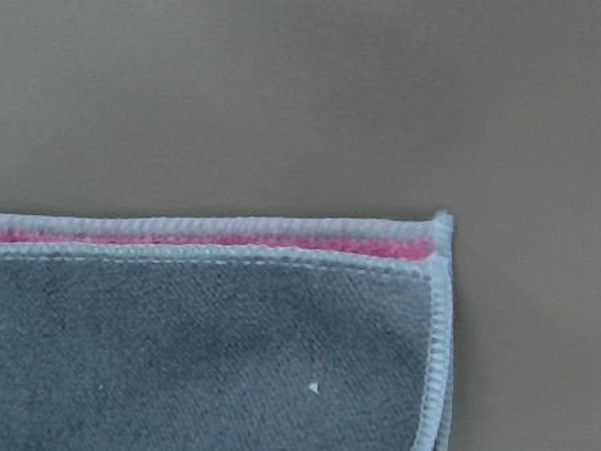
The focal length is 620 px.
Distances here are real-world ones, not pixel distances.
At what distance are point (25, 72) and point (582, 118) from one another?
0.170 m

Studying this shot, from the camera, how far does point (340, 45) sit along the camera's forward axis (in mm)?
186

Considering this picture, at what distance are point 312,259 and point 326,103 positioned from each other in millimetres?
47

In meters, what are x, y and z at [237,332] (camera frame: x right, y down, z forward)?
(-0.019, 0.033, 0.189)

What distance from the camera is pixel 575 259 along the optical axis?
0.623 ft

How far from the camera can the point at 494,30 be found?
181mm

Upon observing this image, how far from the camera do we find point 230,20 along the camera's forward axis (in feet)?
0.619

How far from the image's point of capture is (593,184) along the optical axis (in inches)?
7.29

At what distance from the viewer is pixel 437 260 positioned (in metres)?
0.187

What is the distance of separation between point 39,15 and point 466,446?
19.3cm

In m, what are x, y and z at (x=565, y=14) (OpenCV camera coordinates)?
(0.073, -0.058, 0.178)

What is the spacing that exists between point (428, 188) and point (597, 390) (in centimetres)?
8.2

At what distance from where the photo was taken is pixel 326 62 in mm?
187

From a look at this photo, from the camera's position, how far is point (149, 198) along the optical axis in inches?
7.76

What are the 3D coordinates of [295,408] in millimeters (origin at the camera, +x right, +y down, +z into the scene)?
(-1, 56, 189)

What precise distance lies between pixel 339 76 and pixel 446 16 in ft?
0.112

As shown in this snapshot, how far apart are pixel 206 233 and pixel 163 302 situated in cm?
2.5

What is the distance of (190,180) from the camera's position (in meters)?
0.195
